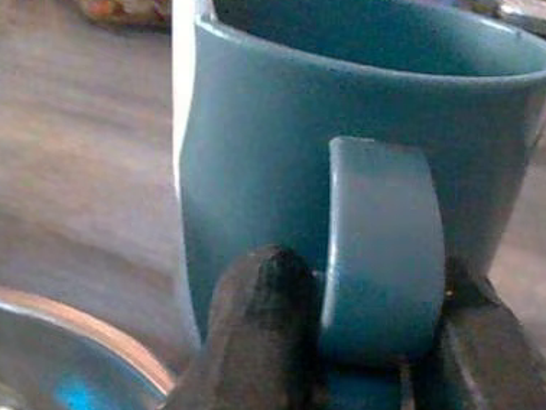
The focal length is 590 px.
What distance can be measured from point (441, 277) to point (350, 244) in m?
0.013

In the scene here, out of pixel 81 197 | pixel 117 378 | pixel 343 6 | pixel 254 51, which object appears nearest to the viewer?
pixel 254 51

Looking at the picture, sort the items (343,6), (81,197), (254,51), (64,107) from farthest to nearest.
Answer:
(64,107) → (81,197) → (343,6) → (254,51)

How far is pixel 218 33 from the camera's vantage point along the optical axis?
0.373 ft

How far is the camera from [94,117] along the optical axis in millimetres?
295

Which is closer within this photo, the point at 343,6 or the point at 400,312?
the point at 400,312

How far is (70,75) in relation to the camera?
336mm

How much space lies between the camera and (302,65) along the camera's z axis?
101 mm

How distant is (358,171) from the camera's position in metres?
0.090

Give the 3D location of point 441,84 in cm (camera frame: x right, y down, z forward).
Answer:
(2.9, -2.1, 10.0)

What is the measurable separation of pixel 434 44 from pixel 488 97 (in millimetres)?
68

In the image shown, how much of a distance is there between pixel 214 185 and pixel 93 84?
0.232m

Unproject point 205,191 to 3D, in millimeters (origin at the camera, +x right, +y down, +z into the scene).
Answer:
(-14, -3, 126)

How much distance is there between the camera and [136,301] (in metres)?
0.182

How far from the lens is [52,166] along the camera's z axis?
248 millimetres

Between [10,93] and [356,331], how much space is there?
0.926 ft

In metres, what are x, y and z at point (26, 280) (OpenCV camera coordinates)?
(-0.075, 0.024, 0.184)

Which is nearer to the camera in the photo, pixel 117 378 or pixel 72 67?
pixel 117 378

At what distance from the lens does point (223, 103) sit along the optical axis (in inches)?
4.55

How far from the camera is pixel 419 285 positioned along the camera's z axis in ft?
0.239

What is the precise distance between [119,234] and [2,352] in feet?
0.260

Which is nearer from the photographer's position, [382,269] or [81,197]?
[382,269]
